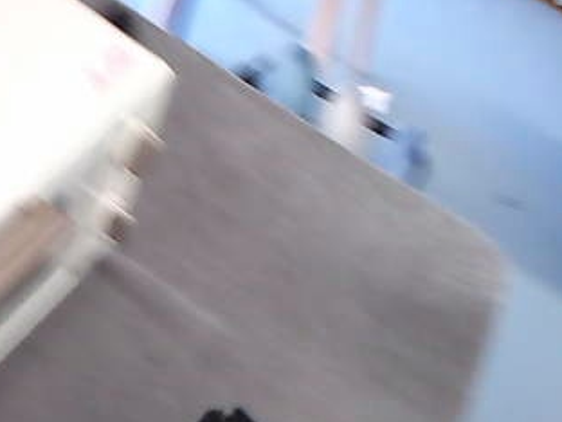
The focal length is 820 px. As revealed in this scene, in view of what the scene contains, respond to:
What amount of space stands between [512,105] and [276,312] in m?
2.317

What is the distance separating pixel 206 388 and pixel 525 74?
2.622 m

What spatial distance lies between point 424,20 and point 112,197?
8.530ft

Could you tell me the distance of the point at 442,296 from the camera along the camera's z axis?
0.812 metres

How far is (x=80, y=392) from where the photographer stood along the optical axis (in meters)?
0.590

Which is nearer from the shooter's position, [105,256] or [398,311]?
[105,256]

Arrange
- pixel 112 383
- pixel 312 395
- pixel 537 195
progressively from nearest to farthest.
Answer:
1. pixel 112 383
2. pixel 312 395
3. pixel 537 195

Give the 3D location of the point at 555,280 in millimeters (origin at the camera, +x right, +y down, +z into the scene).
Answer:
(758, 195, 2324)

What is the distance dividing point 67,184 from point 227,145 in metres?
0.370

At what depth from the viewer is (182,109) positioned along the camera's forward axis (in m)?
0.848

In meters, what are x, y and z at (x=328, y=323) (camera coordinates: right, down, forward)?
(0.043, 0.101, 0.731)

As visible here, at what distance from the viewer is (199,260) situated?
2.364 feet

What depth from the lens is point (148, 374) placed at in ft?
2.046

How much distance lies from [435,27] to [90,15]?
8.529 feet

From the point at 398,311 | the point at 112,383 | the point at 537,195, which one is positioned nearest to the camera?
the point at 112,383

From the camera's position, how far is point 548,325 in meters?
2.182

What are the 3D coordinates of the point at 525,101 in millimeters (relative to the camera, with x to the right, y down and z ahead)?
(826, -366, 2893)

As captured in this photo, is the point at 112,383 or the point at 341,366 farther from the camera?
the point at 341,366

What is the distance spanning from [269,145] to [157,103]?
12.75 inches

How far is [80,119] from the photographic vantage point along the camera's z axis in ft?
1.583

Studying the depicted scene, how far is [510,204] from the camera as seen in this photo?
8.150ft

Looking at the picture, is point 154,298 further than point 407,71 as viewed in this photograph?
No

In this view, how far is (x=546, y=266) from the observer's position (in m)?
2.347
